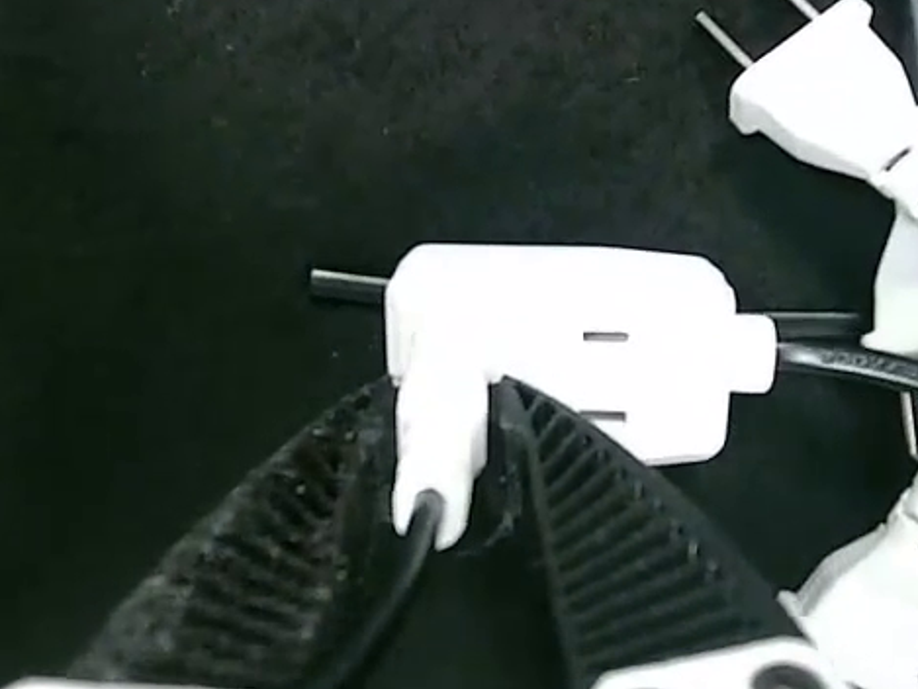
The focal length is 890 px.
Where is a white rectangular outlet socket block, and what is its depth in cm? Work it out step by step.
Location: (570, 359)
Edges: (388, 331), (773, 370)
Size in pixels = sqrt((773 - 388)^2 + (370 - 331)^2) = 387 px
Actual size ≈ 5.5 cm
Distance from the camera = focal length * actual size / size in pixels = 890 * 5.5 / 387 = 12.6 cm
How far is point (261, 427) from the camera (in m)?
0.139
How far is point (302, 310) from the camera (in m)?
0.139
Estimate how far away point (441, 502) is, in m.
0.116
